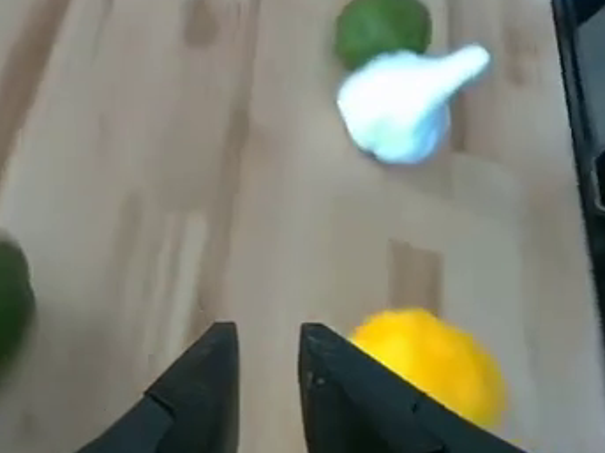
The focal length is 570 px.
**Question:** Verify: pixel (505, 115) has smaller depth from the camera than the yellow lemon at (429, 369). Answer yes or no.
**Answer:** no

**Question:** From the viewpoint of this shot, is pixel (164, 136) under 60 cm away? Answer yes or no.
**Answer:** yes

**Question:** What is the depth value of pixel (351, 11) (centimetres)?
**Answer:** That's 31.5 cm.

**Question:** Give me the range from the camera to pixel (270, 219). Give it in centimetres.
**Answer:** Estimated at 27.4 cm.

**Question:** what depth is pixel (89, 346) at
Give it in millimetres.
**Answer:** Roughly 211 mm from the viewpoint.

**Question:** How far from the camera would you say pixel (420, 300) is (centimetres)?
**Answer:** Approximately 29.5 cm.

